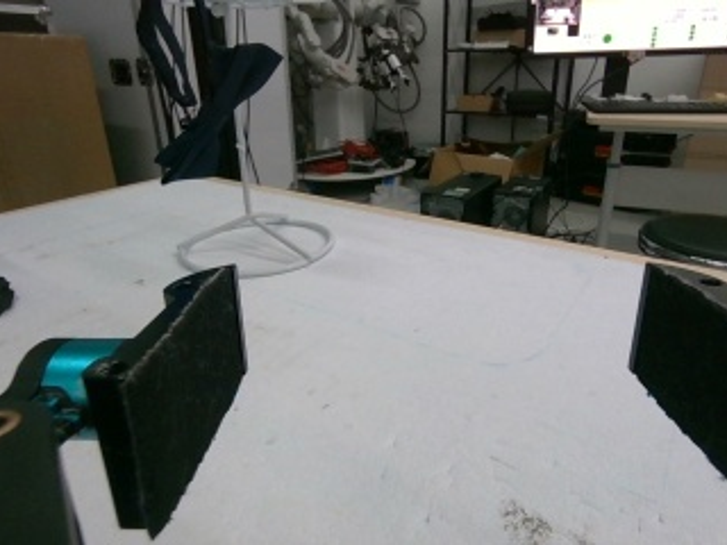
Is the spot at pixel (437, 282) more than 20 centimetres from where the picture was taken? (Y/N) Y.
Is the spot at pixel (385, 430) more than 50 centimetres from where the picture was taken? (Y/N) N.
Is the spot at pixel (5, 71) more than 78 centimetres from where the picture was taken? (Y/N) Y.
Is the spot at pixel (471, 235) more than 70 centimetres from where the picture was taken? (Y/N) N.
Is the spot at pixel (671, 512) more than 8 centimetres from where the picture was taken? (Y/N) Y.
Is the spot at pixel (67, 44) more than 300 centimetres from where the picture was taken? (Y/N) N.
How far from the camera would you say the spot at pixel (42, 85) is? Approximately 179.6 centimetres.
